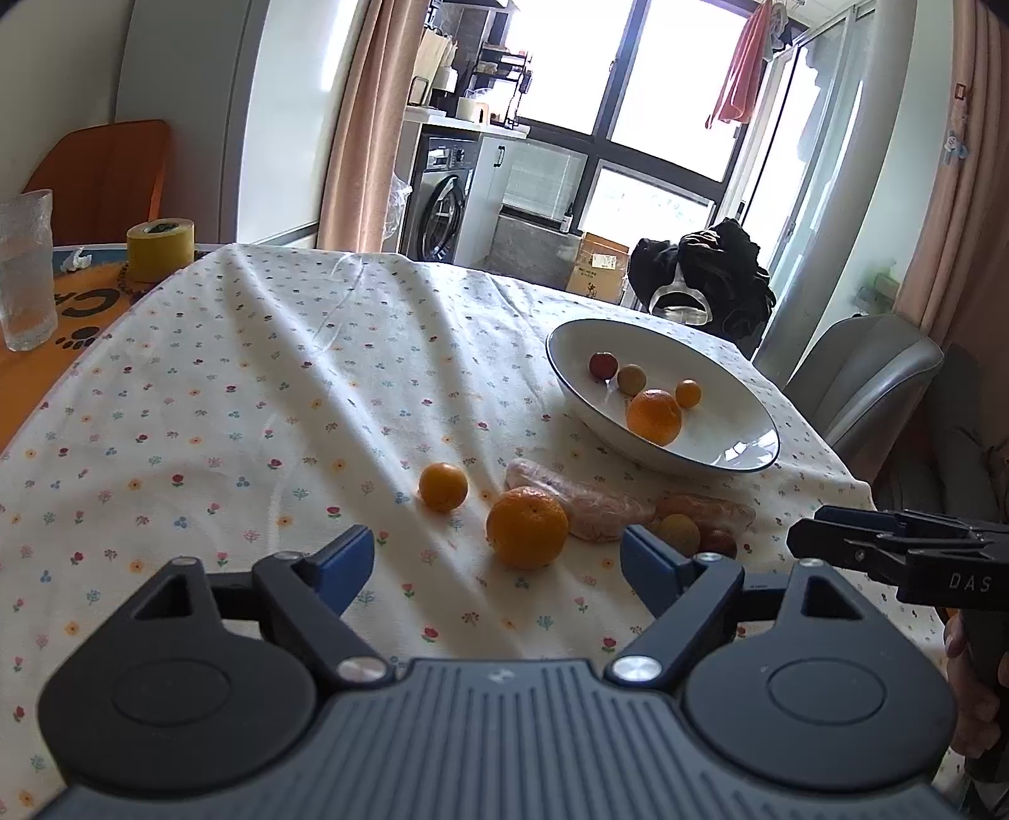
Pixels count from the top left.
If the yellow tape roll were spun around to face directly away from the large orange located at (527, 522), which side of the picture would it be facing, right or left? left
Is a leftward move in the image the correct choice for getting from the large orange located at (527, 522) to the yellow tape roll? yes
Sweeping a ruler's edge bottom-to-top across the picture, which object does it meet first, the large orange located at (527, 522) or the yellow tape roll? the large orange
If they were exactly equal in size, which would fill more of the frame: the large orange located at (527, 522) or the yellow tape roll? the large orange
